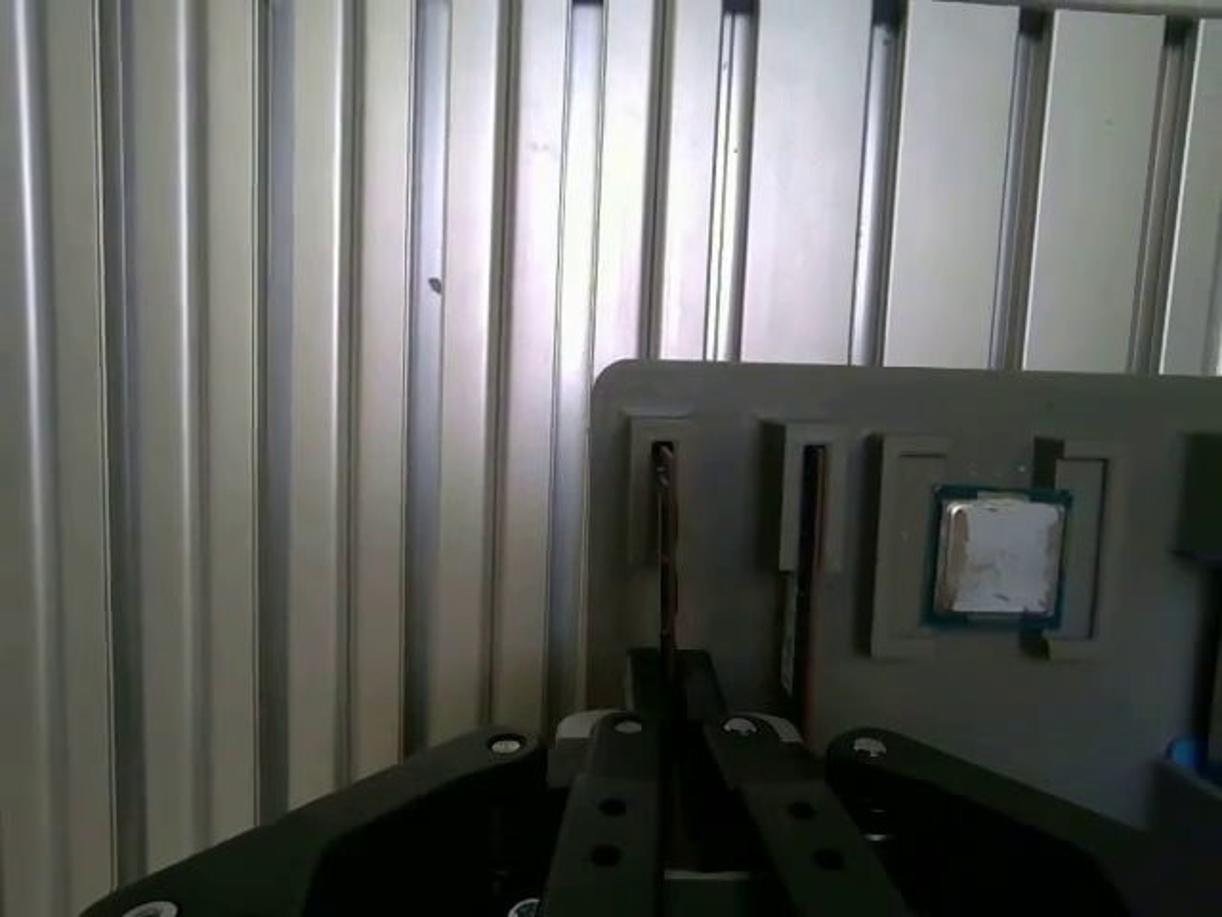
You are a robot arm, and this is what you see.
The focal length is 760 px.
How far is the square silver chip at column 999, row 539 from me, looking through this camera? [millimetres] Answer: 188
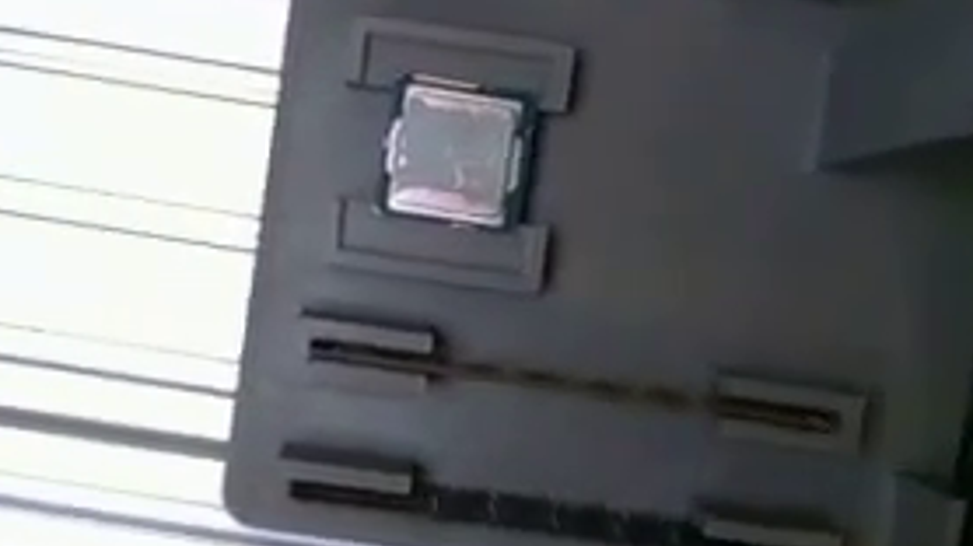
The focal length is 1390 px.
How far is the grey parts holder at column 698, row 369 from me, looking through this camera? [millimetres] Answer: 365
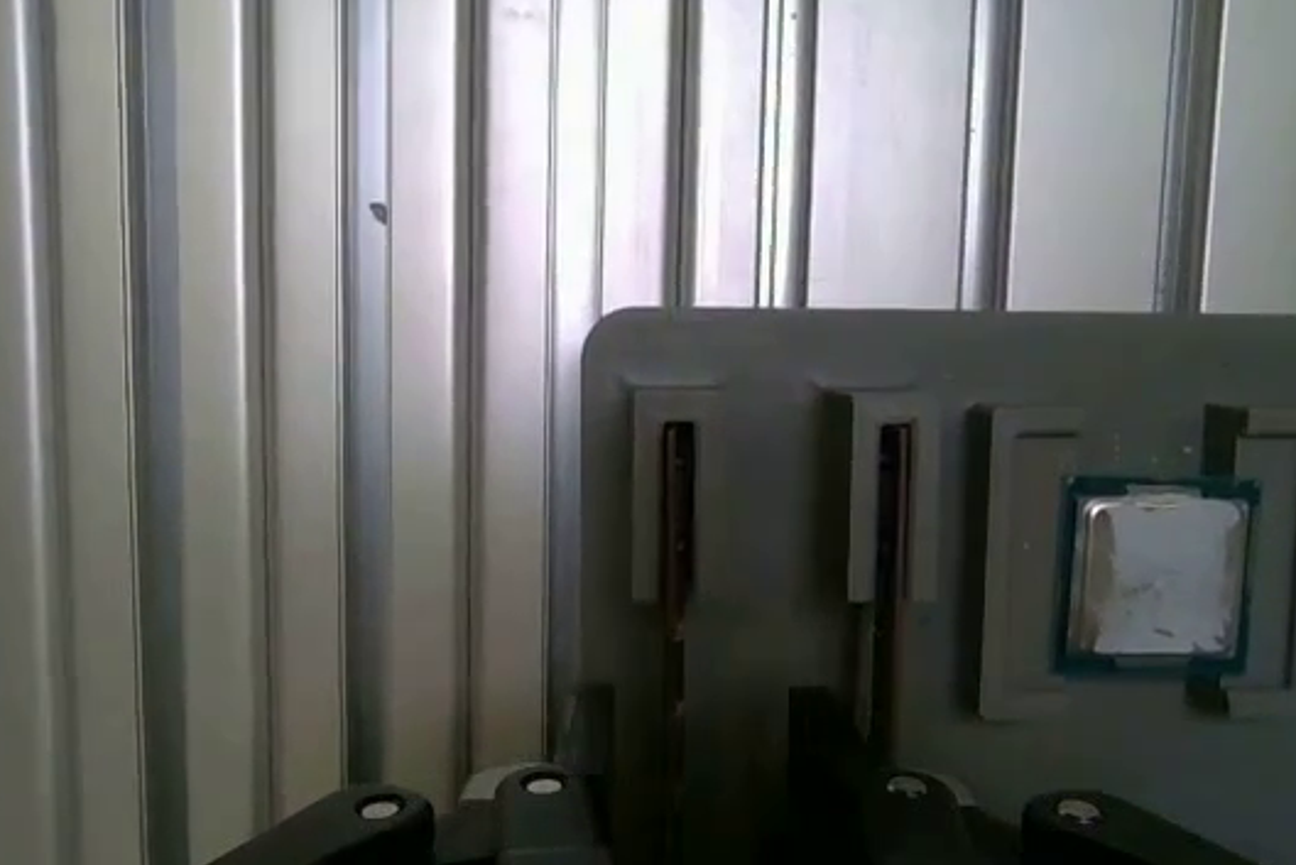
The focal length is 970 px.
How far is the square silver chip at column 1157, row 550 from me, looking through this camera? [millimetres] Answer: 173
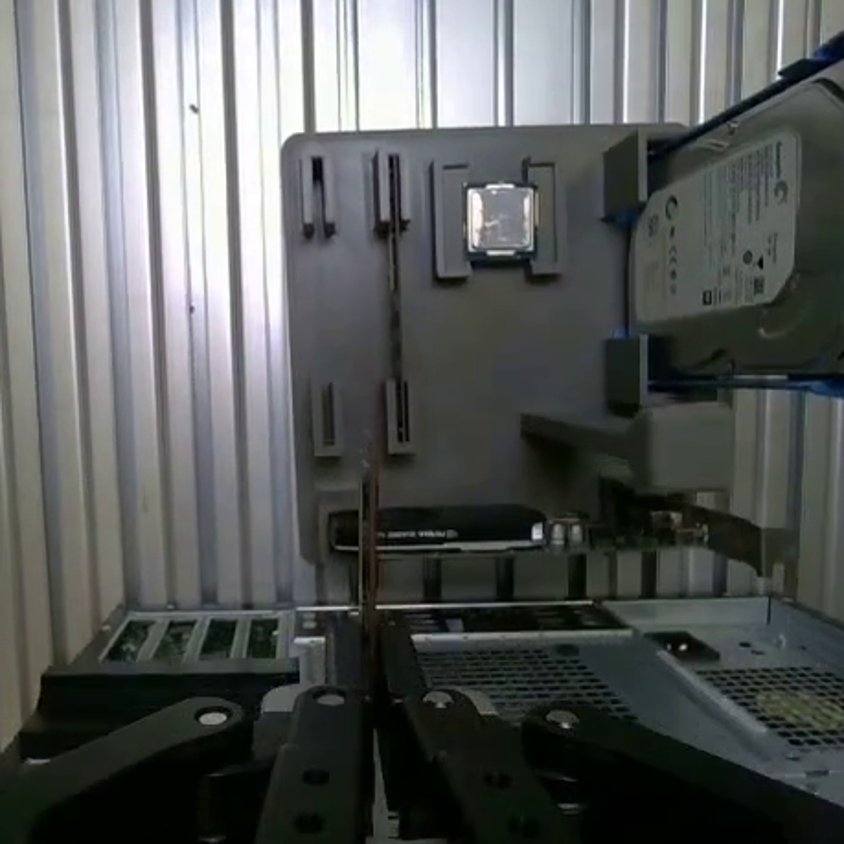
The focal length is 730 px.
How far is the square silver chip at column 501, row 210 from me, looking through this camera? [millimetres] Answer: 347
